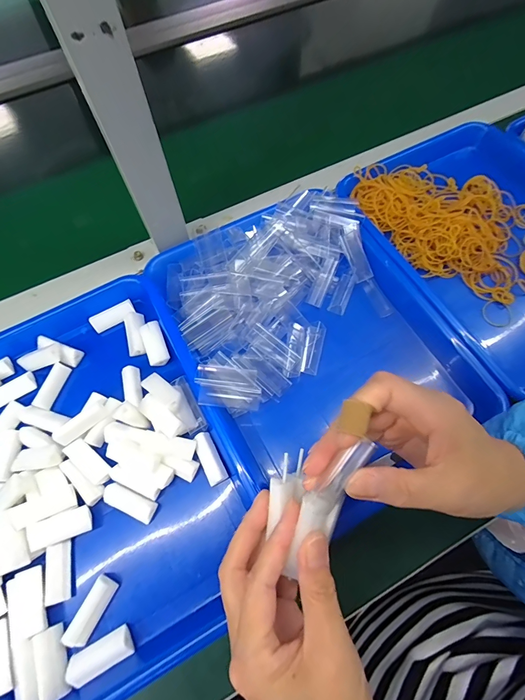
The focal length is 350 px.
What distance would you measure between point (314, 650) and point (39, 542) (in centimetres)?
23.1

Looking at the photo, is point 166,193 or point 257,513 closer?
point 257,513

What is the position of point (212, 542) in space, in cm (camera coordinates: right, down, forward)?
(-4.2, 16.5, 29.8)

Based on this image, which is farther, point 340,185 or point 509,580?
point 340,185

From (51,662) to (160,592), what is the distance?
85 millimetres

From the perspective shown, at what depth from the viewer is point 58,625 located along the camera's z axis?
27.5 centimetres

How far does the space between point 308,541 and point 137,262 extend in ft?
1.17

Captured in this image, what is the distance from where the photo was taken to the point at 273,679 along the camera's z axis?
0.18m

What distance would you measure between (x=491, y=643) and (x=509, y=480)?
17.7 centimetres

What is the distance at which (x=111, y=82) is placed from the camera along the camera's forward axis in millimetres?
248

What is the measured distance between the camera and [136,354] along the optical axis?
35.9cm

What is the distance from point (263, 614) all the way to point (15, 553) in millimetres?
214

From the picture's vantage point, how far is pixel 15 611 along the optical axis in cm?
27.2

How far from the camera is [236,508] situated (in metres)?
0.31

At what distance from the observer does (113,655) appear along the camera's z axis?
260 millimetres

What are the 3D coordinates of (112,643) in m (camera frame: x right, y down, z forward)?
(-0.113, 0.223, 0.264)

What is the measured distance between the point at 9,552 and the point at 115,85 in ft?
1.20

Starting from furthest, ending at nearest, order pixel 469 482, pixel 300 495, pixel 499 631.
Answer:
1. pixel 499 631
2. pixel 300 495
3. pixel 469 482

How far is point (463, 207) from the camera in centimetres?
40.9

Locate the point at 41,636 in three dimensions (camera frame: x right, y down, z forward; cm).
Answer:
(-16.8, 21.8, 26.4)

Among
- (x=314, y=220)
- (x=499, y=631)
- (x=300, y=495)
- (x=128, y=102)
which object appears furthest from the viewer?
(x=314, y=220)

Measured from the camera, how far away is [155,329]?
0.36 metres

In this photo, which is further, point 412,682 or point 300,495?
point 412,682
